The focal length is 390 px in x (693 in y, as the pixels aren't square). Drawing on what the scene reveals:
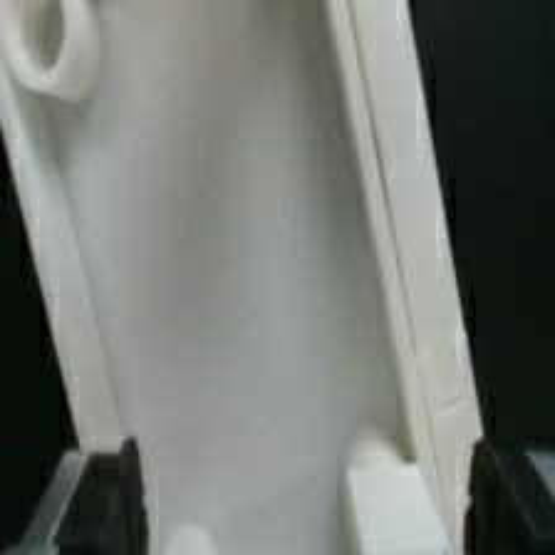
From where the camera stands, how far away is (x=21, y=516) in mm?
215

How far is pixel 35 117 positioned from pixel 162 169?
0.192ft

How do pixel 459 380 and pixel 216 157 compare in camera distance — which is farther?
pixel 216 157

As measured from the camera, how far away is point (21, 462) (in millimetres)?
212

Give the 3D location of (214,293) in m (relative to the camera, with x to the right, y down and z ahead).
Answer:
(-0.034, 0.006, 0.198)

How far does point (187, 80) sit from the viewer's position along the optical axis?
0.190 meters

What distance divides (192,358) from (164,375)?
0.050 ft

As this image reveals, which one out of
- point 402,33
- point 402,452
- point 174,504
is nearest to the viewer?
point 402,33

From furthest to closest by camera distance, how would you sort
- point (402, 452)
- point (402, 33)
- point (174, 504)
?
point (174, 504)
point (402, 452)
point (402, 33)

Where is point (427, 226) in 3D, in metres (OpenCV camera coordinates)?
(0.061, -0.011, 0.165)

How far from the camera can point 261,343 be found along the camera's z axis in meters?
0.199

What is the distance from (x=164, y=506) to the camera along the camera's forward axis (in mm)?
207

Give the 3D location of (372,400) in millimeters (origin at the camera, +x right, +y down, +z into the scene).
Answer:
(46, 36, 198)

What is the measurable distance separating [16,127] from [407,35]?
0.558 feet

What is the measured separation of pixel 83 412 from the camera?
182mm

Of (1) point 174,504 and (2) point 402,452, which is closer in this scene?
(2) point 402,452

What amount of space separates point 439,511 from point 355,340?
5.7 cm

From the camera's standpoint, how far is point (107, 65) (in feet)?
0.626

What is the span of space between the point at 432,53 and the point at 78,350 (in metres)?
0.185

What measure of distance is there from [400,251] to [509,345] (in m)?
0.072

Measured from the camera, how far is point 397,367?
175 millimetres

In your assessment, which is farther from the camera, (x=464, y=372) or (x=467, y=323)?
(x=467, y=323)

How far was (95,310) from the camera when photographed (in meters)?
0.200
